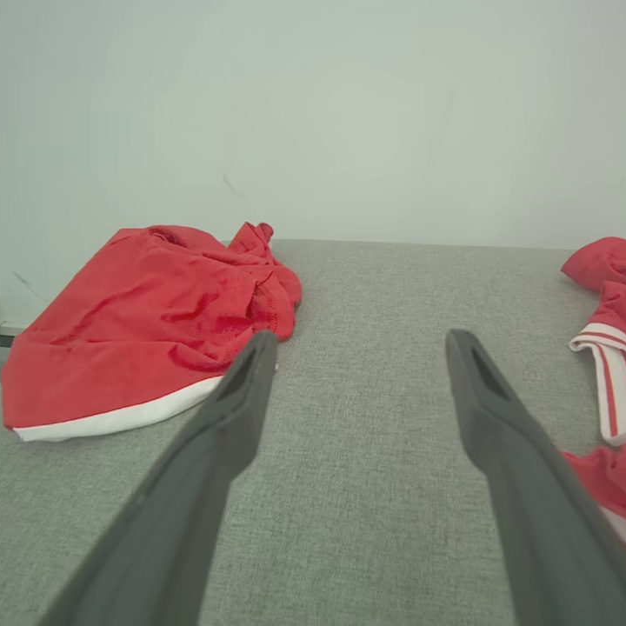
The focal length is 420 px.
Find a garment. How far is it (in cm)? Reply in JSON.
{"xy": [125, 350], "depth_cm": 26.1}
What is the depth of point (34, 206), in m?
0.703
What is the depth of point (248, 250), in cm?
41.4
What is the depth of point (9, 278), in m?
0.795
